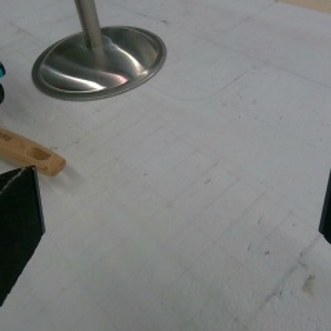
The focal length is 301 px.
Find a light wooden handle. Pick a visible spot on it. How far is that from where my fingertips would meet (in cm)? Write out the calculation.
Where the fingertips would meet: at (172, 182), depth ≈ 11.2 cm
Light wooden handle: at (11, 146), depth ≈ 21.4 cm
Ahead = object depth − fingertip depth = 21.4 − 11.2 = 10.2 cm
Right of the fingertips ≈ -10.7 cm
Down from the fingertips ≈ -2.0 cm
Straight-line distance = √(ahead² + right² + down²) = √(10.2² + (-10.7)² + (-2.0)²) = 14.9 cm
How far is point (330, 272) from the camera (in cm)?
15.8
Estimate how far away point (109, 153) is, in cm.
23.3
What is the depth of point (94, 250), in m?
0.181
